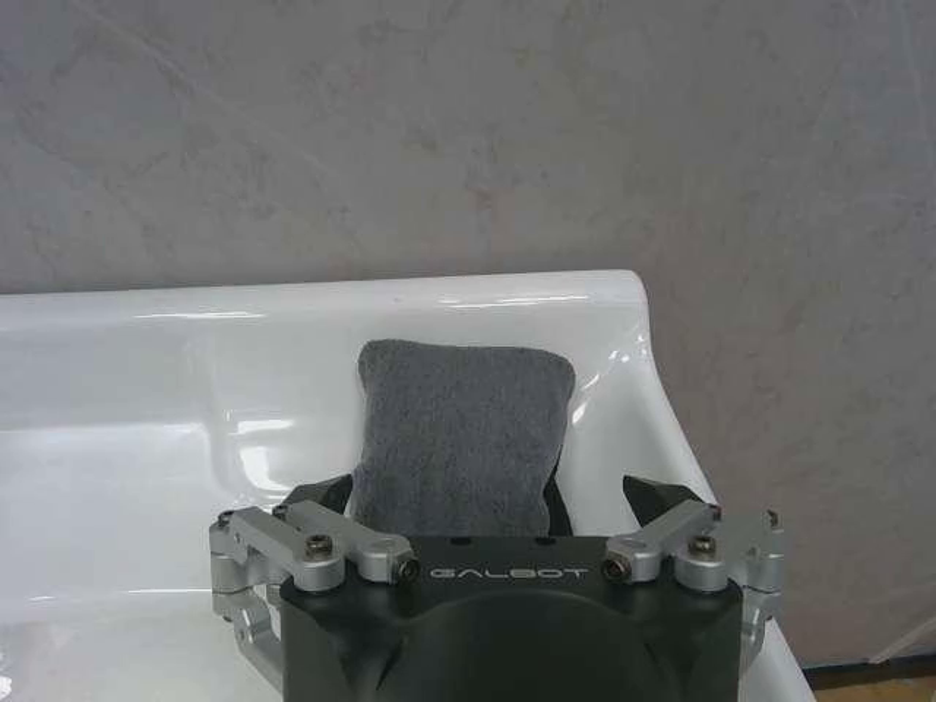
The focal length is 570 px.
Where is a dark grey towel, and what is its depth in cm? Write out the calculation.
Position in the image: (465, 420)
Endpoints: (365, 434), (561, 447)
Apparent size = √((561 − 365)² + (447 − 434)²) = 196 px
Actual size ≈ 8.2 cm
Distance from the camera = focal length × actual size ÷ apparent size = 570 × 8.2 ÷ 196 = 23.8 cm
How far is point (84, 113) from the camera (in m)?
0.223
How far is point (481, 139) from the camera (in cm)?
25.2
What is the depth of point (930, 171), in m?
0.293
